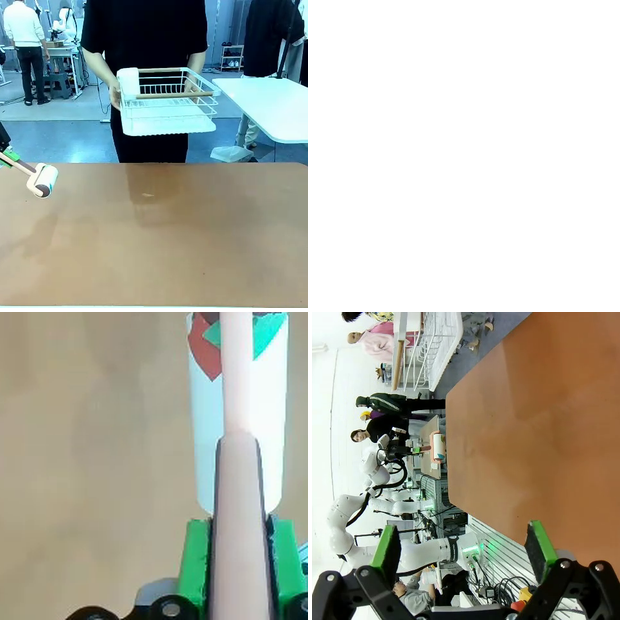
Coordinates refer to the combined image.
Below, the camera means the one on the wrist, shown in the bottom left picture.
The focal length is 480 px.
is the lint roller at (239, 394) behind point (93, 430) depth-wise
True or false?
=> false
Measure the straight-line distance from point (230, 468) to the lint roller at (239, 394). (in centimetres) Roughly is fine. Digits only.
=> 3
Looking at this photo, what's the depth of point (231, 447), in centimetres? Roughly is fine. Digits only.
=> 17
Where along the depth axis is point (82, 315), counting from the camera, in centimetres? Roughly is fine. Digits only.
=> 28
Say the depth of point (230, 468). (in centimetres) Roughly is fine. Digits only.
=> 16
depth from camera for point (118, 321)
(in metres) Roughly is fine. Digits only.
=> 0.30
